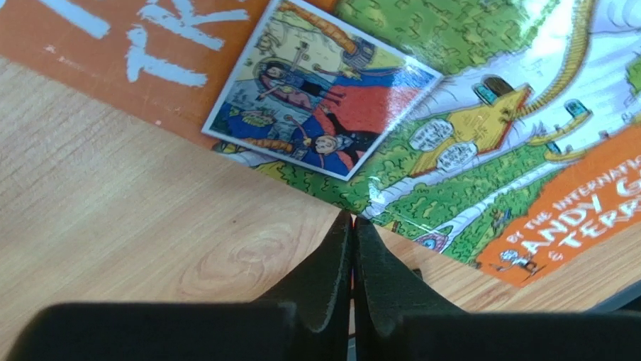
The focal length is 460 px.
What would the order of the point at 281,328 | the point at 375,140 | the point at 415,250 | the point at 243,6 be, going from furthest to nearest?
the point at 415,250, the point at 375,140, the point at 243,6, the point at 281,328

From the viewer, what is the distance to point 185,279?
0.540 ft

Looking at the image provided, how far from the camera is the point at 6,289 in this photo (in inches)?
5.95

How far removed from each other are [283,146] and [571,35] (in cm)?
7.3

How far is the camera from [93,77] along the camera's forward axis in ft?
0.349

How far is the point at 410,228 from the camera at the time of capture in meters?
0.138

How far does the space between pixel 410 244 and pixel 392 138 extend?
0.239 feet

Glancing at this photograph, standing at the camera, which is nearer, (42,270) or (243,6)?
(243,6)

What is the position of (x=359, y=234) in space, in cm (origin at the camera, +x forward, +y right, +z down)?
(12.0, 1.0, 1.4)

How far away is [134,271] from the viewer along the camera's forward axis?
0.157 meters

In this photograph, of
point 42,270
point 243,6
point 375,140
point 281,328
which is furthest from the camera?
point 42,270

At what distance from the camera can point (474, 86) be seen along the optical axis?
0.352 feet

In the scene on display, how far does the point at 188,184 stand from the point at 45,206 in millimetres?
39

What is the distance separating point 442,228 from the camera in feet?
0.454

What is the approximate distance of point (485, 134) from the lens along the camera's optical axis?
0.383 ft

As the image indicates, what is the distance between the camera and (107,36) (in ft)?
0.328

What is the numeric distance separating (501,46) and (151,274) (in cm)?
13.0

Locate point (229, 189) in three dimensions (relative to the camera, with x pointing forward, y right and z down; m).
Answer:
(0.144, -0.028, 0.003)

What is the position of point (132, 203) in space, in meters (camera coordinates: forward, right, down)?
(0.140, -0.055, 0.006)

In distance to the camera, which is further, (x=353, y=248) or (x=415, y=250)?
(x=415, y=250)

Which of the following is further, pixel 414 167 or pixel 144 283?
pixel 144 283

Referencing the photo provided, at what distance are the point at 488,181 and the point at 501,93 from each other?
0.093 feet

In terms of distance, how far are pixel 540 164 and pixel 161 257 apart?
0.121 metres
